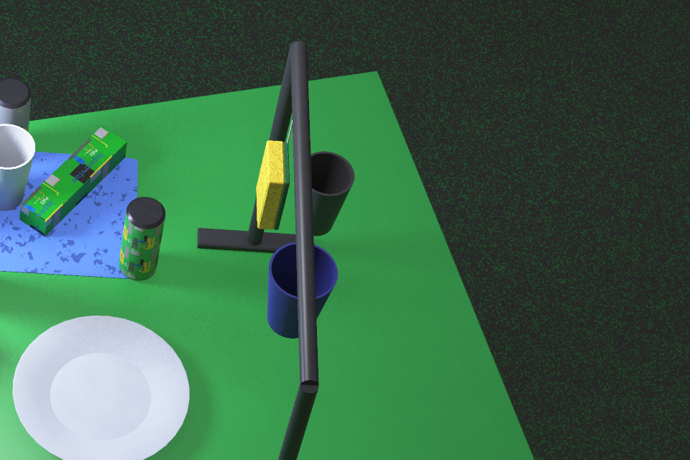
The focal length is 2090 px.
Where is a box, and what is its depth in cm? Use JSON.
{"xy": [72, 181], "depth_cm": 293.8}
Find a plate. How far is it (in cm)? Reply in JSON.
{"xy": [100, 390], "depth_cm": 279.3}
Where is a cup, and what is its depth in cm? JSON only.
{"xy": [328, 188], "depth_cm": 260.5}
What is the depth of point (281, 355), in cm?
287.7
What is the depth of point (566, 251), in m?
3.98
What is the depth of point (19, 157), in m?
2.92
